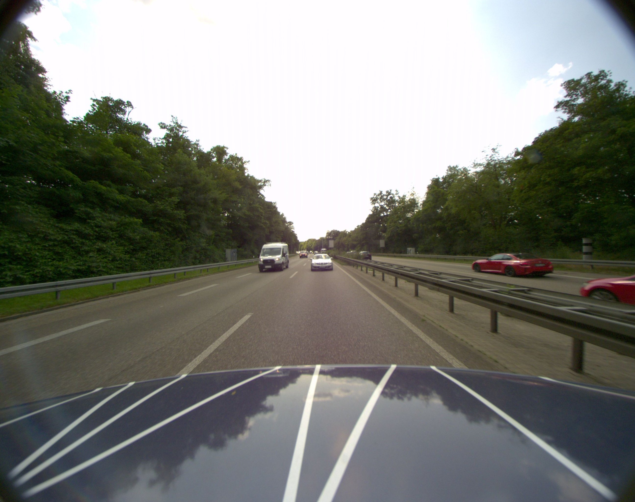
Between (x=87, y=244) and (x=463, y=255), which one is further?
(x=463, y=255)

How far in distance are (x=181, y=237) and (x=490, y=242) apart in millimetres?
31702

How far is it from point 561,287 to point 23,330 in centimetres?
1904

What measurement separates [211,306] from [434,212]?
37.1 meters

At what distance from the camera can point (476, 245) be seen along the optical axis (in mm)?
28181

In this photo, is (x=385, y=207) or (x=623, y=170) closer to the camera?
(x=623, y=170)

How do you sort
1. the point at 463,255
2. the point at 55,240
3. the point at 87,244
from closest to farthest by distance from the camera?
the point at 55,240 < the point at 87,244 < the point at 463,255

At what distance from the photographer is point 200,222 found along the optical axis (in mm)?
20226

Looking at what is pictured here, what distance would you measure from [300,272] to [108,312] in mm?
11939

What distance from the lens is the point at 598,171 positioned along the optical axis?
1366cm

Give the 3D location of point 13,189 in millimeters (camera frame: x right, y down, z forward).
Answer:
(-13168, -2754, 9627)

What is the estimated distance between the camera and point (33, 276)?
844 centimetres

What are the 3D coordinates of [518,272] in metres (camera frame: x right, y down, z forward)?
(11.36, 1.07, 12.66)

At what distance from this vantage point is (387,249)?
64021mm

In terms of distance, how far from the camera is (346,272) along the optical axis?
55.5 ft

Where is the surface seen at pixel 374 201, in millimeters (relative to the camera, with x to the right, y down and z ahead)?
(18140, -16656, 72226)

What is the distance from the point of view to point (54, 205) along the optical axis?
1106 centimetres

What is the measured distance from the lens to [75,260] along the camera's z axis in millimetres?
10431

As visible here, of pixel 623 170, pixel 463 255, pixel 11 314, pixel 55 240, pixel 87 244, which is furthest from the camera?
pixel 463 255

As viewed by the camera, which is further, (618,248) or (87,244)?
(618,248)

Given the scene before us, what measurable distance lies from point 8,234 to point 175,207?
8.84 meters

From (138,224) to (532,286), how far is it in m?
23.0

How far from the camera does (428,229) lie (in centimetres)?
3509
